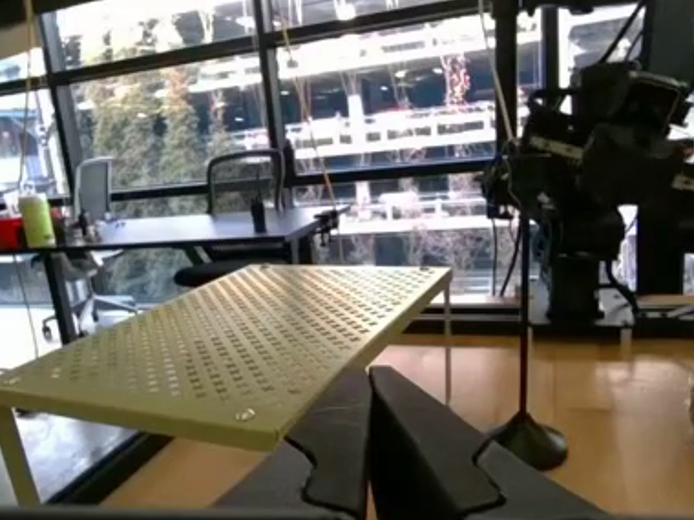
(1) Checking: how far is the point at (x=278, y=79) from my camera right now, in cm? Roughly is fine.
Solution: 345 centimetres
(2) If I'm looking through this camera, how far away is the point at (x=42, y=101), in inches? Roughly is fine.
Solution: 150 inches
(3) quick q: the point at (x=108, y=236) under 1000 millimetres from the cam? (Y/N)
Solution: N
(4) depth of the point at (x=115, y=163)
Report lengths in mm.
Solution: 3767 millimetres
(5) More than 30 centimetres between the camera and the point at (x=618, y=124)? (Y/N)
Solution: Y
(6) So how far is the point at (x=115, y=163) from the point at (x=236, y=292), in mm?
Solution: 3599 millimetres
